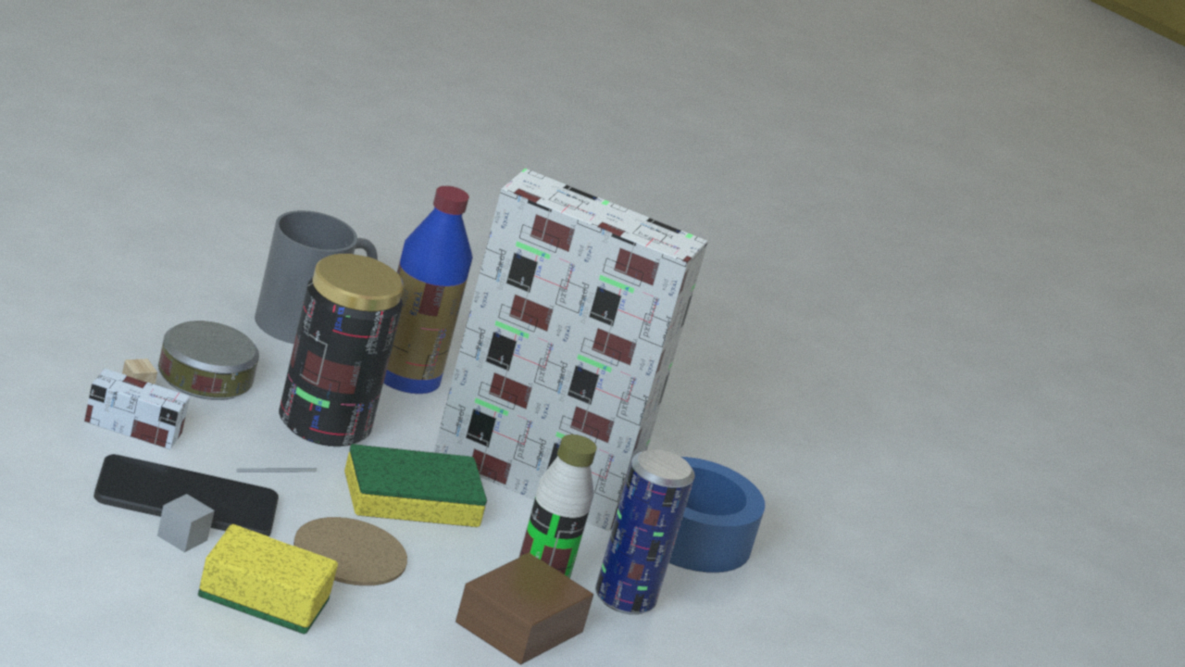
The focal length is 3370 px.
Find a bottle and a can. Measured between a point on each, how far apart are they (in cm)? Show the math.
Bottle: pixel (562, 506), depth ≈ 273.8 cm
Can: pixel (644, 532), depth ≈ 275.1 cm
Gap across the image ≈ 7.1 cm
Depth gap = 275.1 - 273.8 = 1.3 cm
Distance = √(gap across the image² + depth gap²) = √(7.1² + 1.3²) = 7.2 cm
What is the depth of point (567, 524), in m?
2.747
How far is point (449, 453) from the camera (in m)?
2.931
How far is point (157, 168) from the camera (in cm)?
329.5
